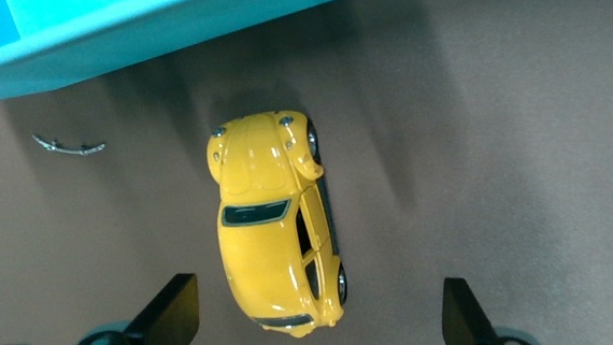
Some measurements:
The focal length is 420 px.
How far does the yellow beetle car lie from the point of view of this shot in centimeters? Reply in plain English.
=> Looking through the camera, the yellow beetle car is about 16.6 centimeters away.
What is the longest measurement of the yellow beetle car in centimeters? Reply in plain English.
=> The object referred to as the yellow beetle car is roughly 10.3 centimeters long.
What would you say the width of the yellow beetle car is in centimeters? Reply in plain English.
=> To grasp the yellow beetle car, the gripper must open about 5.1 centimeters.
